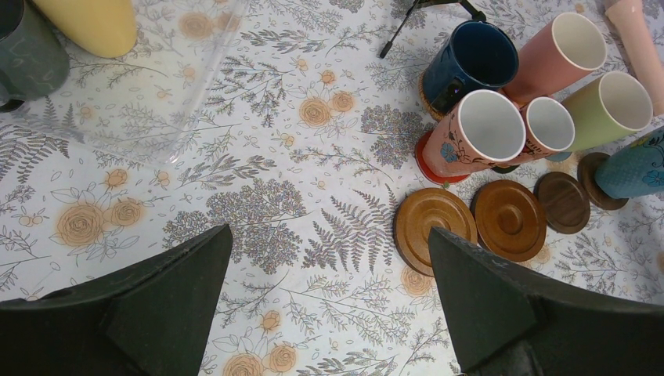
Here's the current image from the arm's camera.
To drag the dark green mug across to the red coaster at 436,179, does it go up or down in the image?
Answer: down
Answer right or left: where is the dark green mug relative to the red coaster at 436,179 in the photo?
Answer: left
